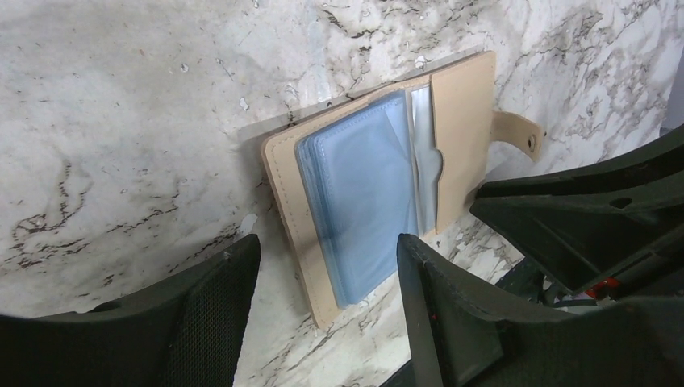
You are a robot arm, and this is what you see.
Q: How much distance separates the camera from the spot at x=610, y=227 (millimetres)? Reply in plain English.
A: That's 190 mm.
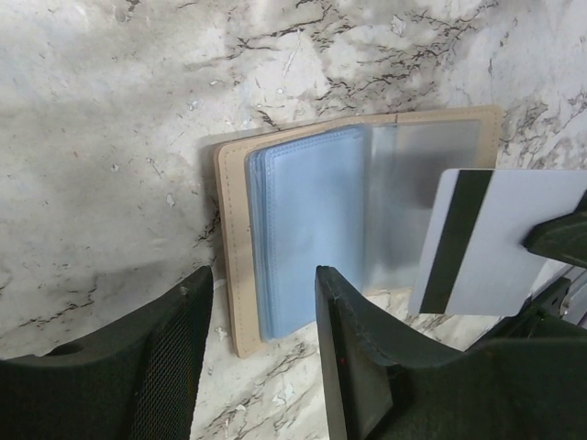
Q: How much distance separates the camera from the spot at x=227, y=414 (millimetres)? Reply in plain English.
A: That's 201 mm.
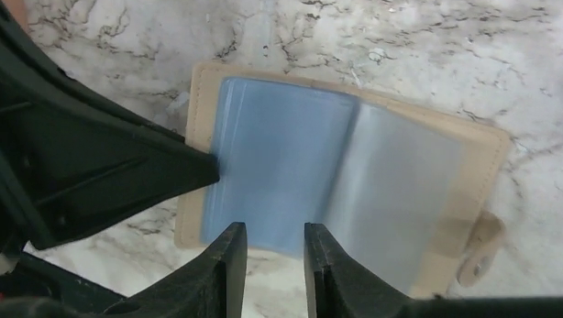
Q: How much distance separates the camera from the spot at x=49, y=284 (millimetres)? Reply in plain English.
A: That's 348 mm.
